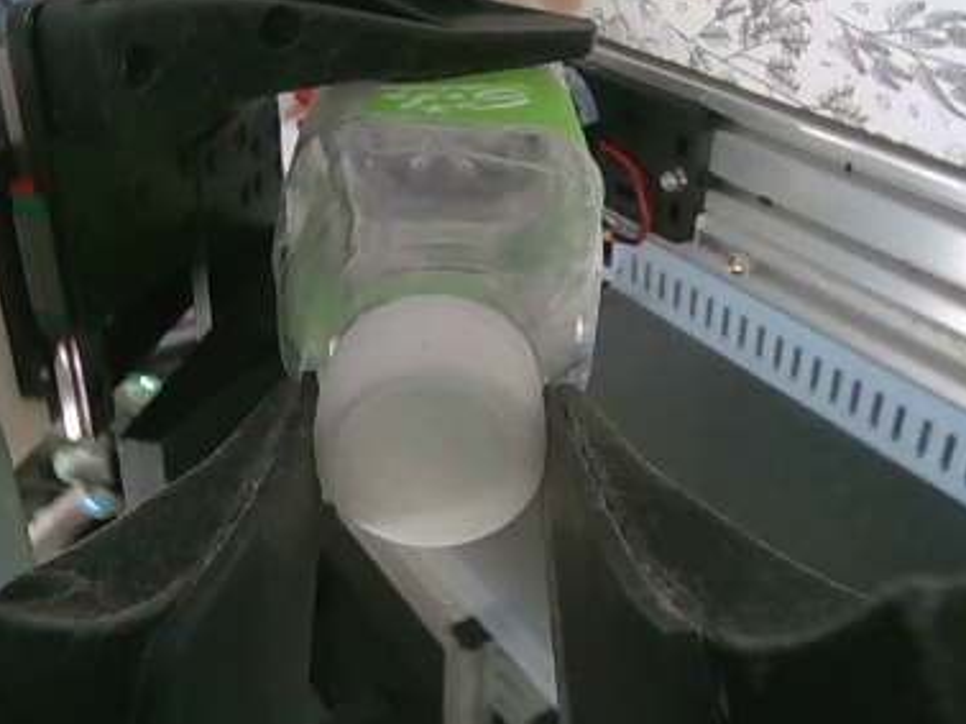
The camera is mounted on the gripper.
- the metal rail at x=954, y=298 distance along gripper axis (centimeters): 16.1
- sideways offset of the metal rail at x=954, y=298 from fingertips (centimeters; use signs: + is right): 19.7
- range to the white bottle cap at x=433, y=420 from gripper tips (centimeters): 1.5
